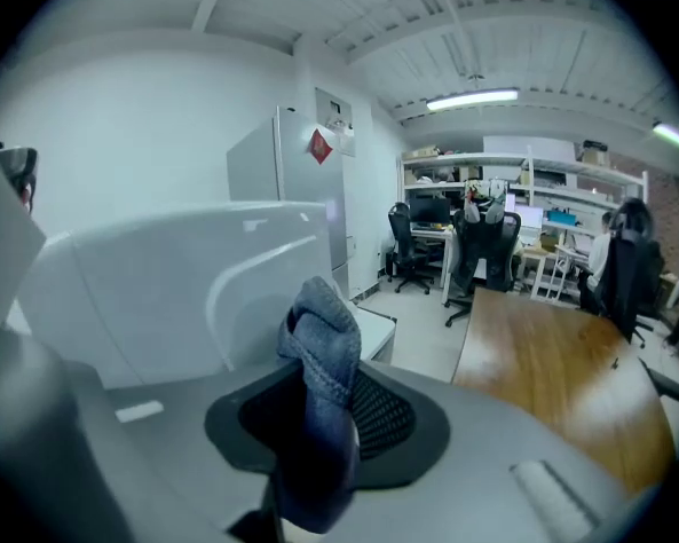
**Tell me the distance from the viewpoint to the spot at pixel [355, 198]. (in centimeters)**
164.1 centimeters

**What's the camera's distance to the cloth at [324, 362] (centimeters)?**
8.2 centimeters

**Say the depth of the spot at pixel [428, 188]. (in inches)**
99.7 inches

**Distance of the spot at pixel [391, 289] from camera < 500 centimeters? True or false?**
True

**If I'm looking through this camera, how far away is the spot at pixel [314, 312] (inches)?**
3.7 inches

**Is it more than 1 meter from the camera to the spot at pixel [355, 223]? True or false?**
True

